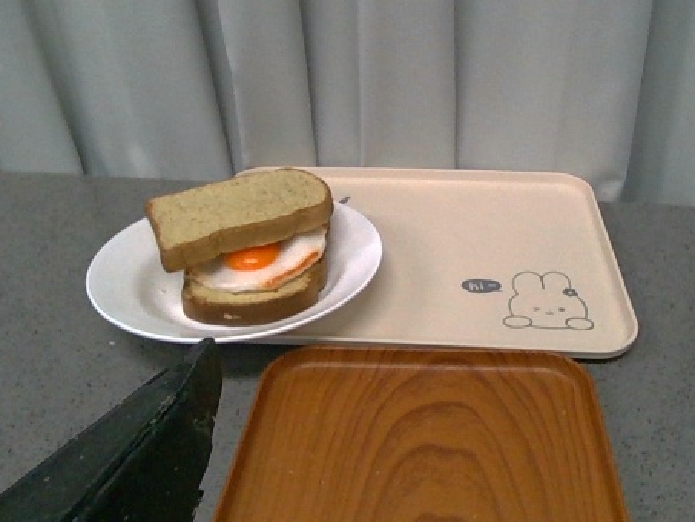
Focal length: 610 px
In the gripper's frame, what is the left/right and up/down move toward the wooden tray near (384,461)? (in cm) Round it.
It's 2 centimetres to the left and 24 centimetres down.

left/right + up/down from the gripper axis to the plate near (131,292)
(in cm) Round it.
The in-plane displacement from the gripper axis to the plate near (131,292) amounts to 22 centimetres to the left and 22 centimetres down.

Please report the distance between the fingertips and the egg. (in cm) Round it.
Around 39 centimetres to the egg.

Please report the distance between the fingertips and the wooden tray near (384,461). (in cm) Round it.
Around 29 centimetres to the wooden tray near (384,461).

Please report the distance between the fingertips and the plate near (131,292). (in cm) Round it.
Around 43 centimetres to the plate near (131,292).

